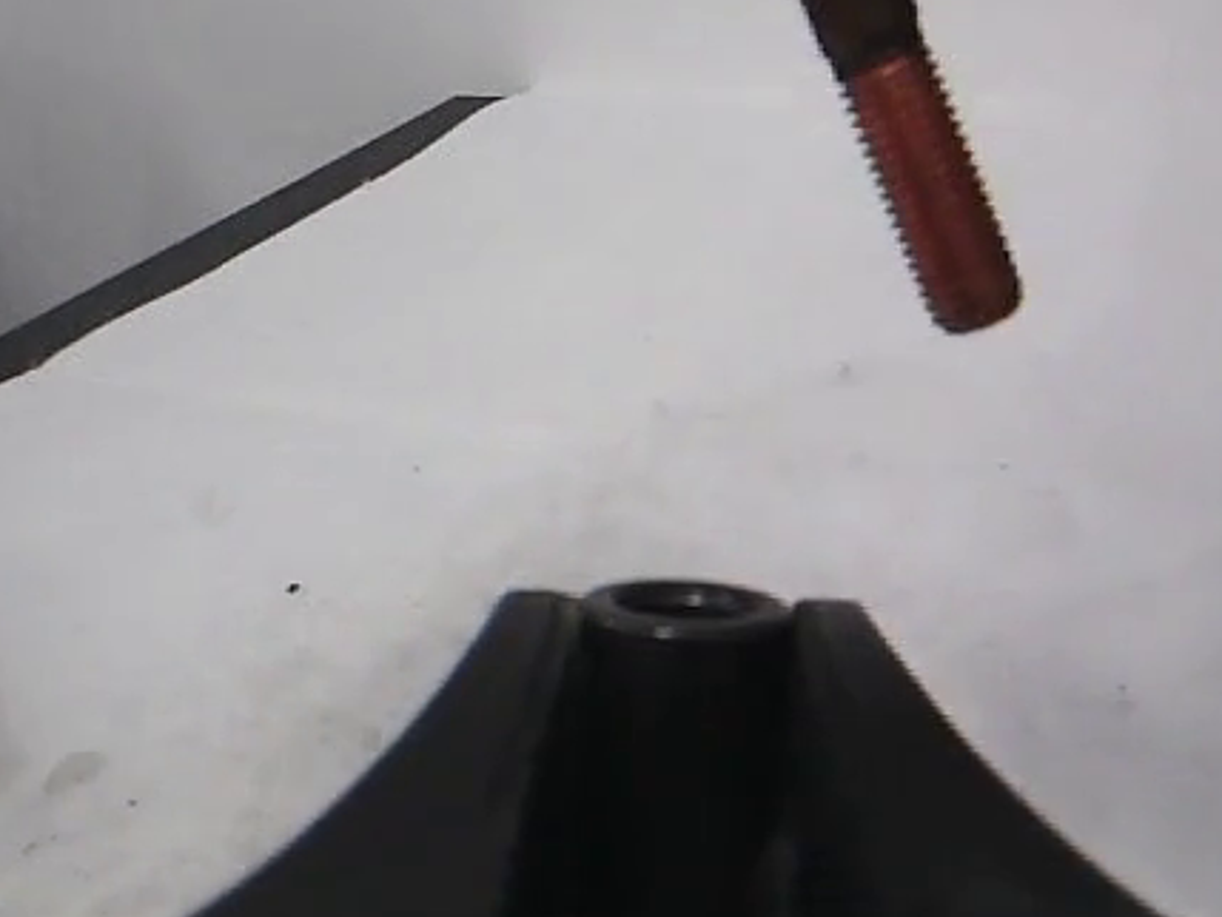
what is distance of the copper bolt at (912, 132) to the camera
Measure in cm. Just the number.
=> 13.1
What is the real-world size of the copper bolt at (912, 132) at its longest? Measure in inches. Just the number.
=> 1.1
